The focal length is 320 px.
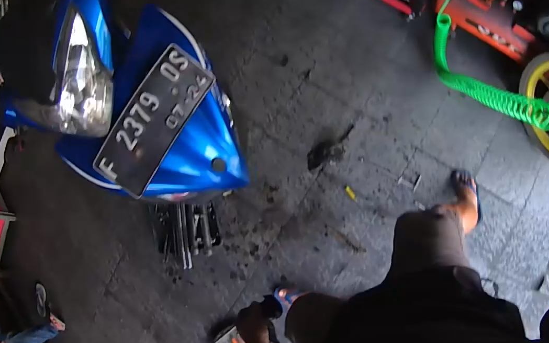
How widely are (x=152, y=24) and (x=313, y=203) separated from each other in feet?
3.11

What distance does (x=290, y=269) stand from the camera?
1312 mm

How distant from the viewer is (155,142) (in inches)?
21.73

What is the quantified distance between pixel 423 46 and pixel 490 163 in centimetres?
62.1

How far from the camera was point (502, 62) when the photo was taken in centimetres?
109.3

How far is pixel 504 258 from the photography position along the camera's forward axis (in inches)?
43.10

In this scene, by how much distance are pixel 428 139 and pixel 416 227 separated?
2.152ft

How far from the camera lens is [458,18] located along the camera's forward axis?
1.12 m

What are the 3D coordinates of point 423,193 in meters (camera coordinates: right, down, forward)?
(0.601, 0.104, 1.222)

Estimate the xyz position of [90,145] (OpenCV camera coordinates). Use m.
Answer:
(-0.339, -0.029, 0.516)

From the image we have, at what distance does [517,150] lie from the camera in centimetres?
113.5

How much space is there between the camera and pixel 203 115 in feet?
1.94

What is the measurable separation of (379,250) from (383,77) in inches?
29.47

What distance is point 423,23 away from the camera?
1252 millimetres

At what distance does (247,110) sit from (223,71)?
0.23 meters

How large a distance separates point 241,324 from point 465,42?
4.619 ft

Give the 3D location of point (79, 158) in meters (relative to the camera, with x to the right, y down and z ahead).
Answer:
(-0.380, -0.006, 0.539)

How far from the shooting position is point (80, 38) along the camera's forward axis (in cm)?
40.4
